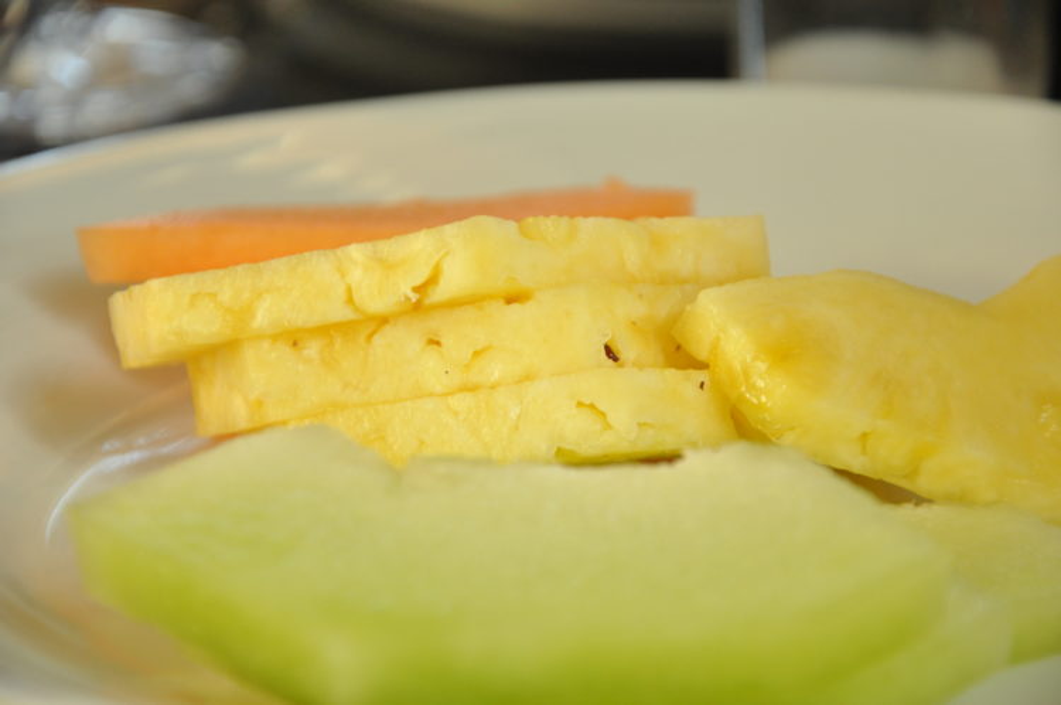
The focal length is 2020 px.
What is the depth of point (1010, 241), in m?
0.314
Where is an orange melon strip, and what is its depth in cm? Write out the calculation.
Location: (328, 227)
Edges: (82, 252), (689, 193)
Size in the image = √((689 − 82)² + (252 − 193)²) = 610 px
Physical size ≈ 8.7 cm
Distance from the camera = focal length × physical size ÷ size in the image = 2020 × 8.7 ÷ 610 = 28.8 cm
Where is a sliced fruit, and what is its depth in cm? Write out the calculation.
Location: (422, 279)
Edges: (111, 319), (761, 228)
Size in the image = √((761 − 111)² + (319 − 228)²) = 656 px
Physical size ≈ 7.9 cm
Distance from the camera = focal length × physical size ÷ size in the image = 2020 × 7.9 ÷ 656 = 24.3 cm
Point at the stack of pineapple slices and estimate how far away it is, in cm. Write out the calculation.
Location: (461, 336)
Edges: (122, 347), (767, 268)
Size in the image = √((767 − 122)² + (347 − 268)²) = 650 px
Physical size ≈ 7.8 cm
Distance from the camera = focal length × physical size ÷ size in the image = 2020 × 7.8 ÷ 650 = 24.2 cm
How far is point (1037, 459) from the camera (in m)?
0.230
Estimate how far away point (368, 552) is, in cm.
19.3
